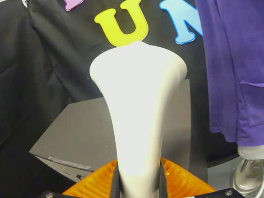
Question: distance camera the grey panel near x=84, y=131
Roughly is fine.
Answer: 0.46 metres

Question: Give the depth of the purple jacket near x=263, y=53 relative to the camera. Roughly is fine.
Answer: 0.21 metres

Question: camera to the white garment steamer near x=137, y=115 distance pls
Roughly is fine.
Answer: 0.12 metres

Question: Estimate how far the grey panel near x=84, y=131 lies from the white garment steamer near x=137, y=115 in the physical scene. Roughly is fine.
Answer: 0.38 metres

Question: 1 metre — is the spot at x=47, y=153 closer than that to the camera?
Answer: yep

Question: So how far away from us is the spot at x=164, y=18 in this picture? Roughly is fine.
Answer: 0.74 metres

